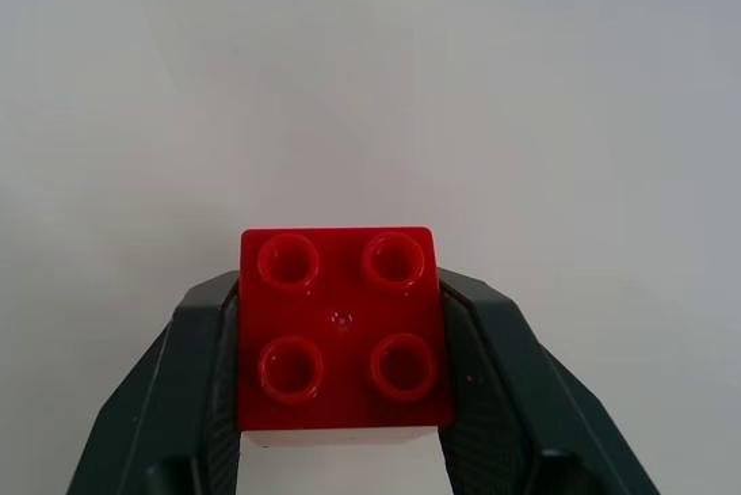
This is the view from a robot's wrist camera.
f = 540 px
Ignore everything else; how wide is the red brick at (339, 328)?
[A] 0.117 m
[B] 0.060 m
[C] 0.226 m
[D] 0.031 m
[D]
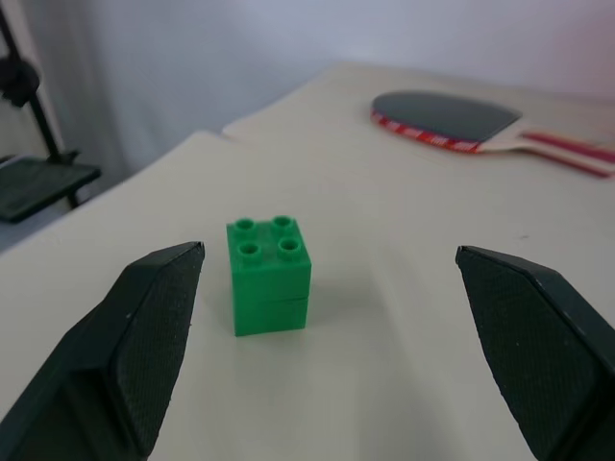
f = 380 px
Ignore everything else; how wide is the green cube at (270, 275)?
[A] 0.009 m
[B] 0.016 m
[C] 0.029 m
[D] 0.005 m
[C]
